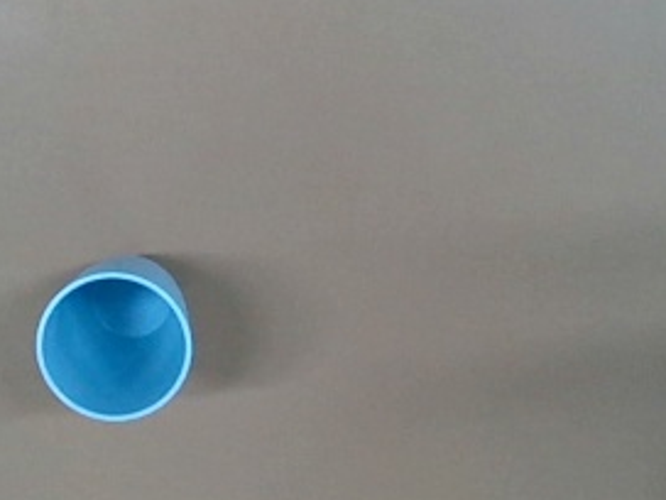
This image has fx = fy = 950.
Give me the range from the camera to the point at <82, 113>. Measure in mm. Use a full sentence.
Answer: Looking through the camera, the point at <82, 113> is about 547 millimetres away.
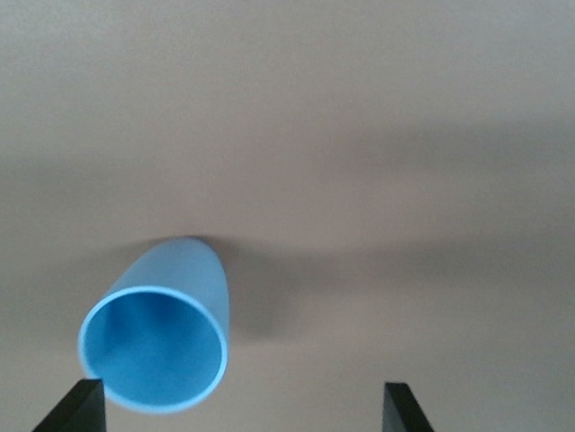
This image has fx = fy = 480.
Give me the range from the camera to the point at <496, 342>. Measure in mm. Use a full sentence.
Answer: Looking through the camera, the point at <496, 342> is about 369 millimetres away.
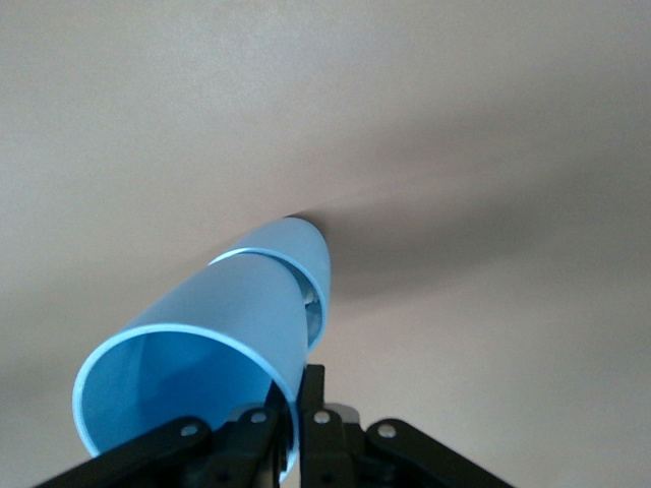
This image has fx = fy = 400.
Give me the range from the camera to the point at <363, 342>. Measure in mm. Use a full sentence.
Answer: Looking through the camera, the point at <363, 342> is about 352 millimetres away.
